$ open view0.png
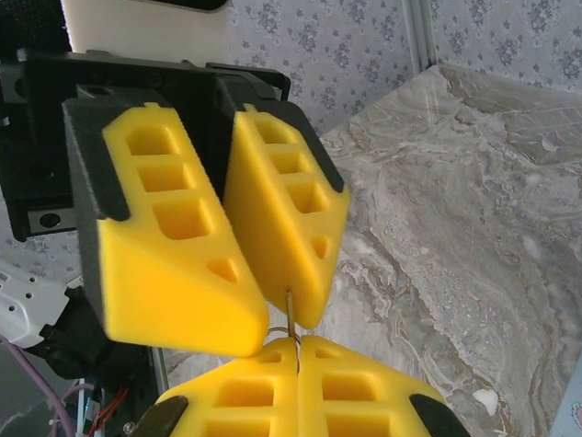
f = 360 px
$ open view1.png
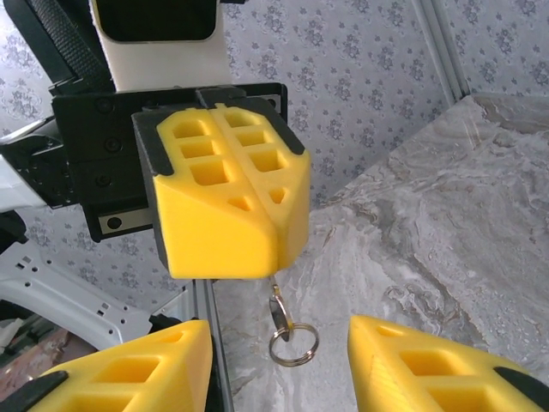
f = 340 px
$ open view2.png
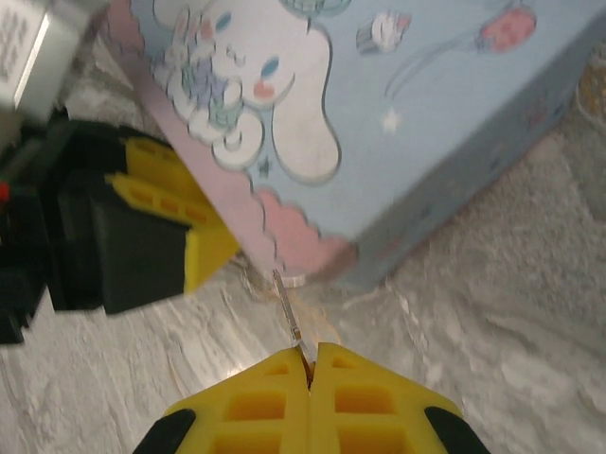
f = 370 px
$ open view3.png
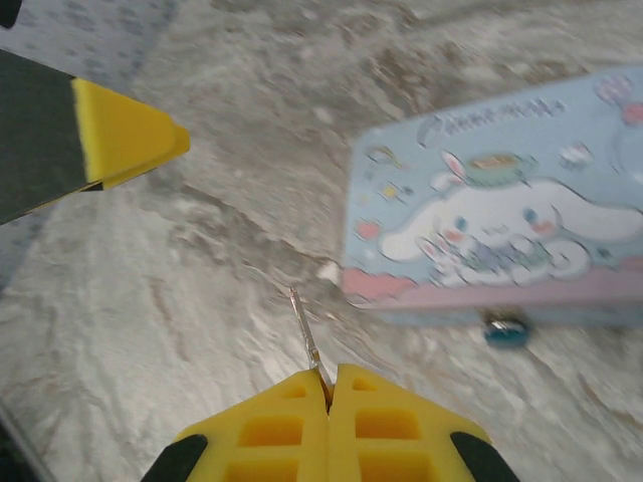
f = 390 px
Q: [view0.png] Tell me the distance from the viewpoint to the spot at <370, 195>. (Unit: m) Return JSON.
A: {"value_m": 0.55}
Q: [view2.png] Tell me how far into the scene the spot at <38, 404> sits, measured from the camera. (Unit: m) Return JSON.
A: {"value_m": 0.27}
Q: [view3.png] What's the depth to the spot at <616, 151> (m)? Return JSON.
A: {"value_m": 0.19}
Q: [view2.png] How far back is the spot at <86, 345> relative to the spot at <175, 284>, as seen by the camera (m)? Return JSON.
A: {"value_m": 0.10}
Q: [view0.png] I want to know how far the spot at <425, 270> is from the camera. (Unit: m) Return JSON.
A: {"value_m": 0.43}
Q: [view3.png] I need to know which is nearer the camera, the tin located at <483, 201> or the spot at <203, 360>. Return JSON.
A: {"value": "tin located at <483, 201>"}
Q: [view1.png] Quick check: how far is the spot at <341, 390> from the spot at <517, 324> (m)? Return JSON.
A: {"value_m": 0.21}
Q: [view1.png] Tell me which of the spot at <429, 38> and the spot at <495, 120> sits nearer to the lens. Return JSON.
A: {"value": "spot at <495, 120>"}
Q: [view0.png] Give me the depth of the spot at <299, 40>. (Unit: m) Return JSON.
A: {"value_m": 0.67}
